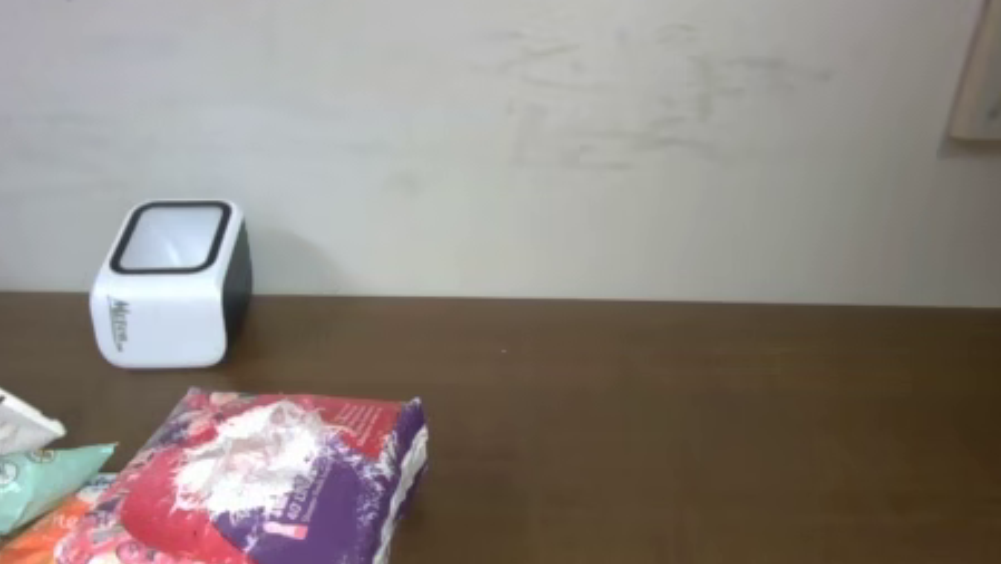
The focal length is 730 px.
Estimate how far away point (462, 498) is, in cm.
39.0
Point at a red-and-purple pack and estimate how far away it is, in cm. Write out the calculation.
Pixel: (232, 533)
Edges: (103, 497), (391, 530)
Apparent span = √((391 − 103)² + (530 − 497)²) = 290 px
Real span ≈ 12.0 cm
Distance from the camera = focal length × real span ÷ apparent span = 730 × 12.0 ÷ 290 = 30.2 cm
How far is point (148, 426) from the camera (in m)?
0.45
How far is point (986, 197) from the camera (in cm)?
56.4
